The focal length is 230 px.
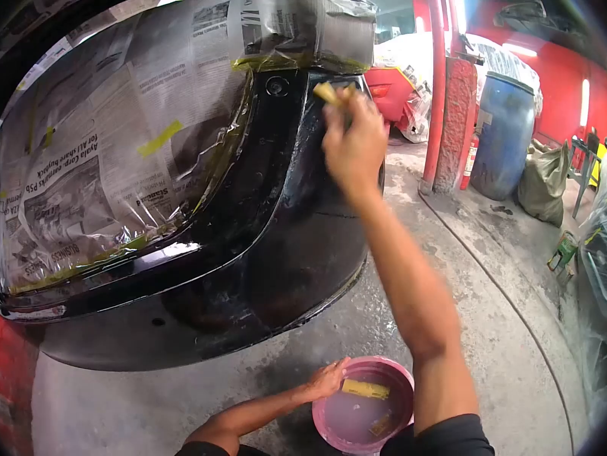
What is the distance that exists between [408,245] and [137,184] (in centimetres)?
36.4

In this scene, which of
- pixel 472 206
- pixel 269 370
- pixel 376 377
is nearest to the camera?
pixel 376 377

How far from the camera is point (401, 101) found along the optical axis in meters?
1.99

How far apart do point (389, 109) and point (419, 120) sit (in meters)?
0.59

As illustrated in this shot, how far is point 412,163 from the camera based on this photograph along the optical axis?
1.94 m

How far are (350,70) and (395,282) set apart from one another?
1.021ft

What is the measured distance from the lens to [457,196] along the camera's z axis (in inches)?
58.39

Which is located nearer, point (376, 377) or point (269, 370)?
point (376, 377)

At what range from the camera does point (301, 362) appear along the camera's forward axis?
74.7cm

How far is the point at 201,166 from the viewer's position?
30.2cm

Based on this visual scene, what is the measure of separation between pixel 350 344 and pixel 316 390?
14.93 inches

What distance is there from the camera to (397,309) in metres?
0.25

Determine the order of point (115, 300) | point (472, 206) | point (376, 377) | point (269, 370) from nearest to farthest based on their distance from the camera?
point (115, 300), point (376, 377), point (269, 370), point (472, 206)

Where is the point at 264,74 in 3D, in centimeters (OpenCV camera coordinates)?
(-5.6, -23.2, 29.3)

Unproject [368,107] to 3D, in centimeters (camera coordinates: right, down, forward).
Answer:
(8.2, -14.9, 25.4)

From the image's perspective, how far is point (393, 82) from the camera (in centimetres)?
184.3

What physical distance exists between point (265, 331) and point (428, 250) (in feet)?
3.60

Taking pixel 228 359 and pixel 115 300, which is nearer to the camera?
pixel 115 300

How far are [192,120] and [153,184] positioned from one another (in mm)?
105

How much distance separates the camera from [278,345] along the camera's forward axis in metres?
0.82

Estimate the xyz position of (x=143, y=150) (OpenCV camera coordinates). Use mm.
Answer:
(-229, -113, 264)

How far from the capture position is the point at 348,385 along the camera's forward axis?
55.5 centimetres

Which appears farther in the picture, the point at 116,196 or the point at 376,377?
the point at 376,377
